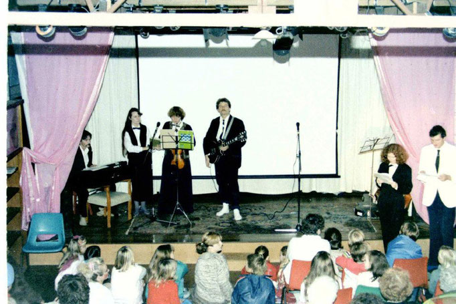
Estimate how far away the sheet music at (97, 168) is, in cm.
714.5
